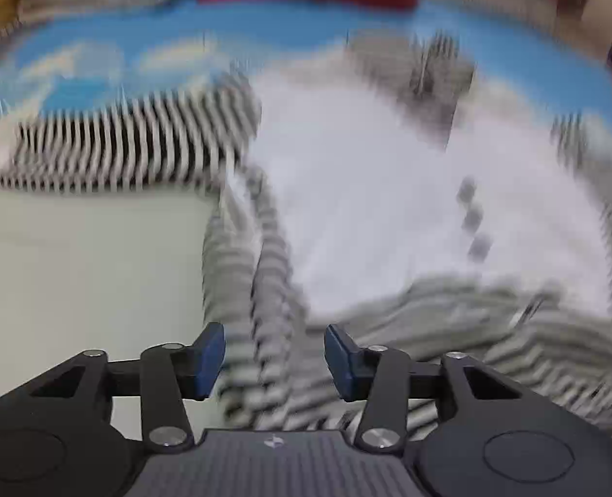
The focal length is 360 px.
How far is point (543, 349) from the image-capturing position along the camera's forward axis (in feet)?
0.898

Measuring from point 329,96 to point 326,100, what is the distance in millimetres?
14

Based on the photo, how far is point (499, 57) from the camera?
2.382 ft

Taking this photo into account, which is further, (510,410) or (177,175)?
(177,175)

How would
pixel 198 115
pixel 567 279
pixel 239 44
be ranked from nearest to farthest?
pixel 567 279 → pixel 198 115 → pixel 239 44

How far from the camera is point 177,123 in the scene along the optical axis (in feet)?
1.338

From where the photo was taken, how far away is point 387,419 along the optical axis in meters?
0.067

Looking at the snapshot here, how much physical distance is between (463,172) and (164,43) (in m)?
0.572

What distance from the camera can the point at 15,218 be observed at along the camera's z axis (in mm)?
311

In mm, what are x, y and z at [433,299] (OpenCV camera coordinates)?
(112, 45, 302)

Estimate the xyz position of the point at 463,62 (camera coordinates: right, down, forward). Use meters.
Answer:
(0.274, -0.312, 0.518)

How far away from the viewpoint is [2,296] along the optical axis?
25.8cm

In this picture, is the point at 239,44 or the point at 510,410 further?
the point at 239,44

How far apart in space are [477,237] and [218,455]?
0.370 meters

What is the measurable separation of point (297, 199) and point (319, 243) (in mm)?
57

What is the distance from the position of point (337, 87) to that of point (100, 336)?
45.2 centimetres

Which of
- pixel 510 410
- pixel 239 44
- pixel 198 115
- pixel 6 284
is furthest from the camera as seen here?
pixel 239 44

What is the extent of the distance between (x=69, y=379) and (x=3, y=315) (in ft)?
0.934

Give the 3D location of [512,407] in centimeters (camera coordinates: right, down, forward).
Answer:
(4.6, 3.5, 6.5)

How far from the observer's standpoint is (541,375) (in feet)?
0.852

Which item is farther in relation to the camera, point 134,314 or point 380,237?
point 380,237

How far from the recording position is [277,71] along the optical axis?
1.695ft

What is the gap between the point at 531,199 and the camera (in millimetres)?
411
